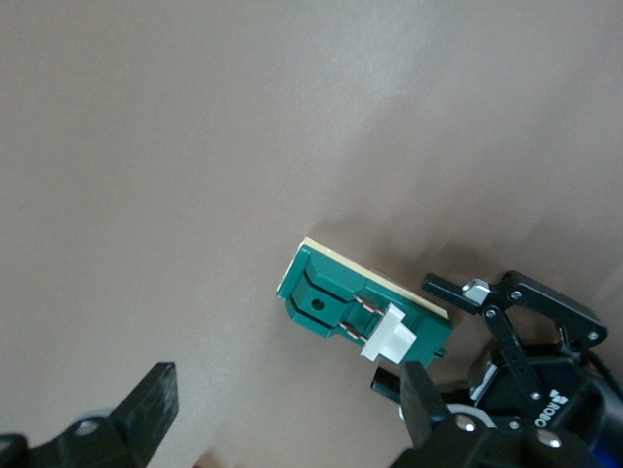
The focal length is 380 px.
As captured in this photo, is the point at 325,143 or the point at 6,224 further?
the point at 6,224

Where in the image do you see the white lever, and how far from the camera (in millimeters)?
(391, 337), 250 millimeters

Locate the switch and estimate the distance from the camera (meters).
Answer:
[342, 293], 0.243 meters

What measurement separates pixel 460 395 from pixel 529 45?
0.23m

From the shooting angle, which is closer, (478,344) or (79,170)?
(478,344)

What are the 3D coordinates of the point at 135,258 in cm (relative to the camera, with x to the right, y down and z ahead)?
(-14.7, 2.0, 32.0)

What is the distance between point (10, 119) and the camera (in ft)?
1.02

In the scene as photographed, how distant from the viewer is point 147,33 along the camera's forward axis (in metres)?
0.27

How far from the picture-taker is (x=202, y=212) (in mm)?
297

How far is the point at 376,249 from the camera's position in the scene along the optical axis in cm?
27.8

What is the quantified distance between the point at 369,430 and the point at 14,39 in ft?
1.37

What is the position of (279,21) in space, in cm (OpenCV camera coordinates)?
(-2.1, -14.1, 25.2)

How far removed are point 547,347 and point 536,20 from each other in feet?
0.65

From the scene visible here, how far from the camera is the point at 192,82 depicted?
0.27 m

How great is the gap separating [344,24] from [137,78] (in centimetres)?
15.5

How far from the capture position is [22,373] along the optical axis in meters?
0.38

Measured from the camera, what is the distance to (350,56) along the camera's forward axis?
0.25 meters

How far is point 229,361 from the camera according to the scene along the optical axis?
328mm
